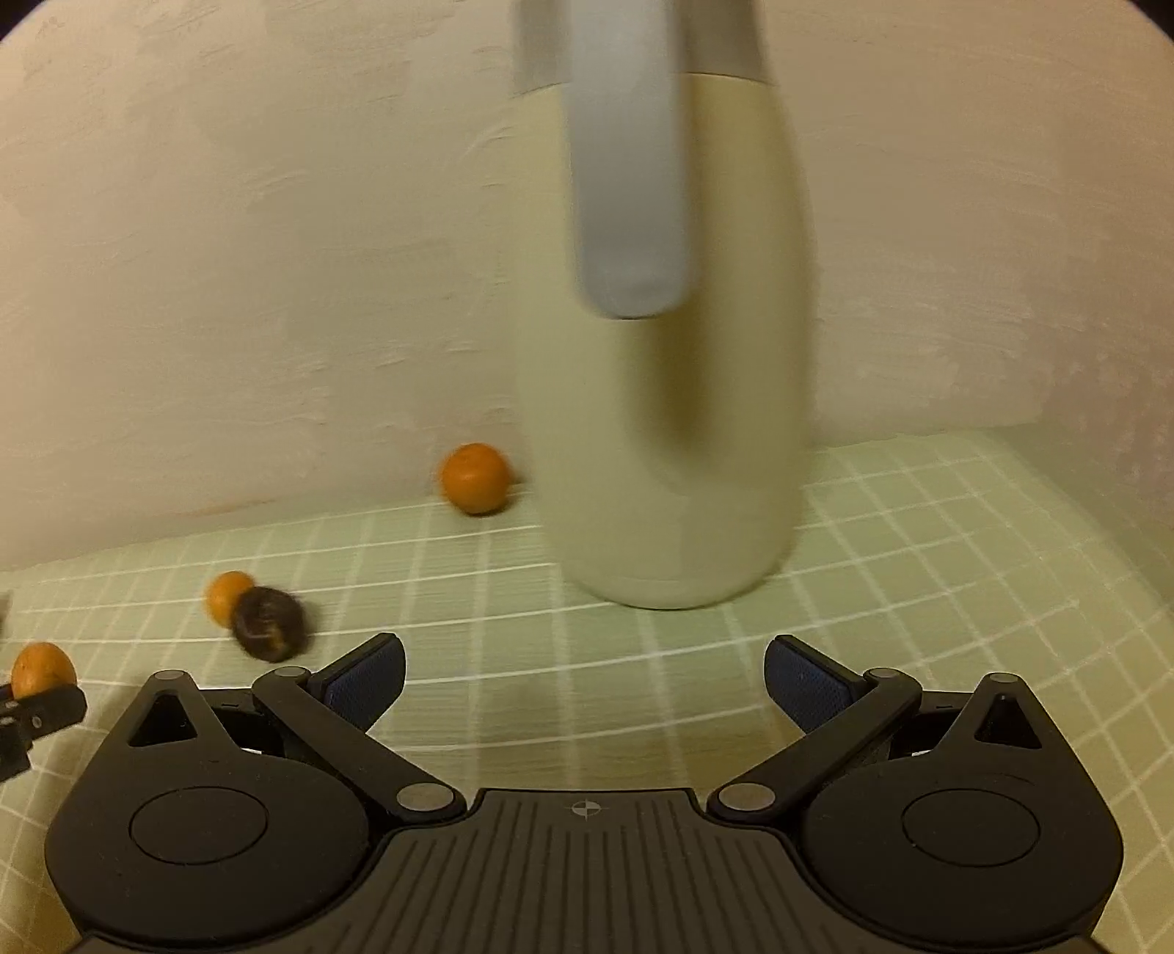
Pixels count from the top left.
The span of the orange at column 475, row 475 from edge to edge is 4.2 cm.
Measured from the camera, the farther of the grey lid at column 540, row 51 and the orange at column 475, row 475 is the orange.
